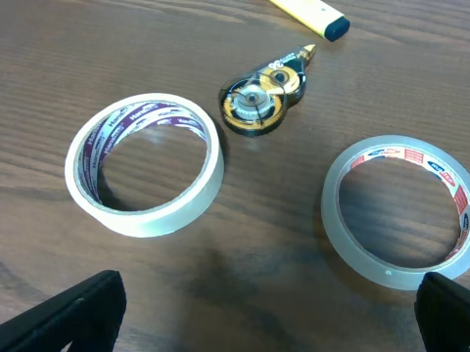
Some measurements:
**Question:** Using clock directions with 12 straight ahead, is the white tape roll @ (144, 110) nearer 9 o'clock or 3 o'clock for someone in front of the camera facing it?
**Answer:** 3 o'clock

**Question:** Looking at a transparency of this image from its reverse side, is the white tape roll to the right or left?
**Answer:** right

